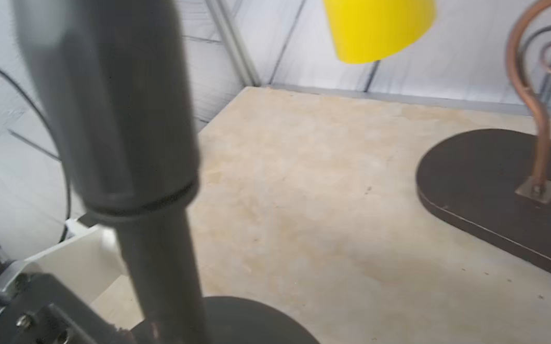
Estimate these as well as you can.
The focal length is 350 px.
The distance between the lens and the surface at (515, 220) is 34.2 centimeters.
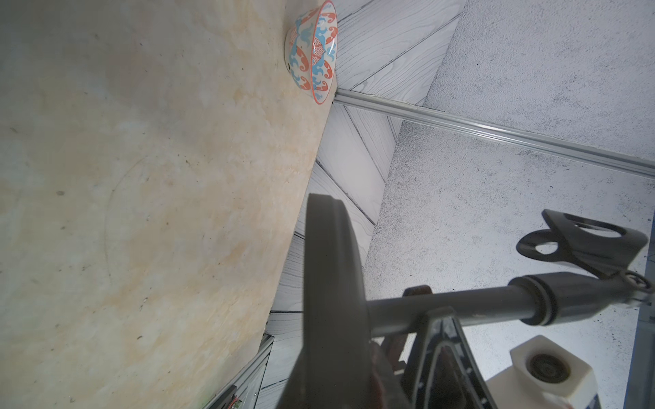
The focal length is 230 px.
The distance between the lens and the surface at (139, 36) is 15.6 centimeters.
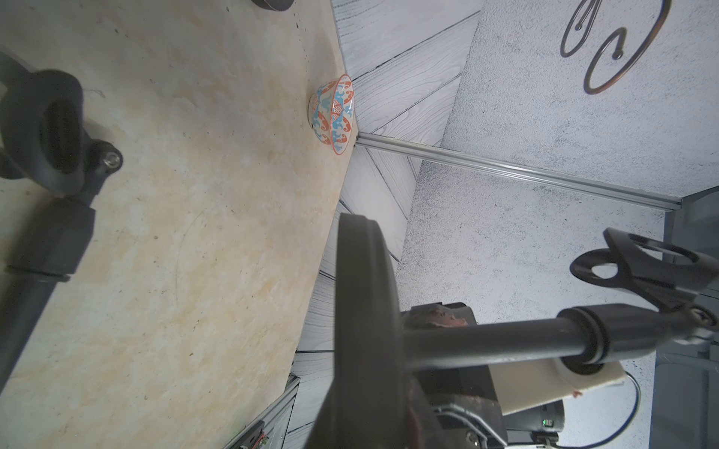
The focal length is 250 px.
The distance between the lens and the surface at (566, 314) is 15.2 centimeters.
